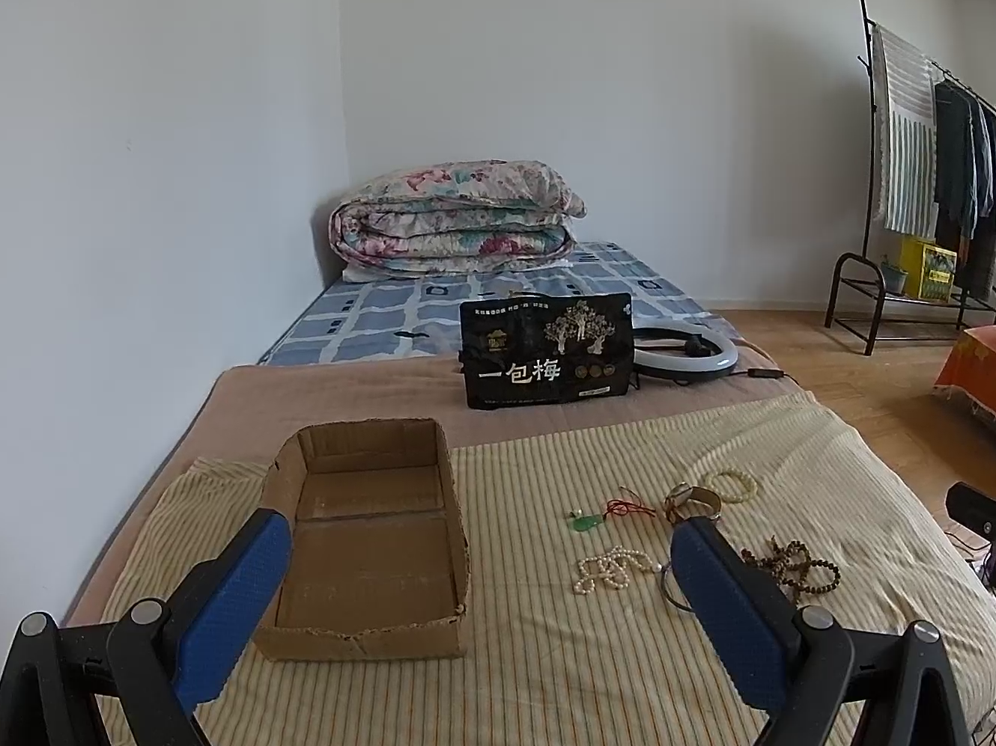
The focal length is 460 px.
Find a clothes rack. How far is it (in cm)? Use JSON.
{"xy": [830, 319], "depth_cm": 167.7}
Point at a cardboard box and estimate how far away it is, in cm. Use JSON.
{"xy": [376, 584], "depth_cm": 36.4}
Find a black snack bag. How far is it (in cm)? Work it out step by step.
Location: (530, 350)
Edges: (460, 356), (633, 341)
Size in pixels = √((633 − 460)² + (356 − 341)²) = 174 px
Actual size ≈ 23.8 cm
Depth = focal length × actual size ÷ size in pixels = 460 × 23.8 ÷ 174 = 62.9 cm
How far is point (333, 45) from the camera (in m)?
1.286
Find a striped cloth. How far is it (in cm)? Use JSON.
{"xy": [592, 722], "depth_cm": 24.7}
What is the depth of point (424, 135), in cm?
156.2
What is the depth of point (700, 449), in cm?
50.9
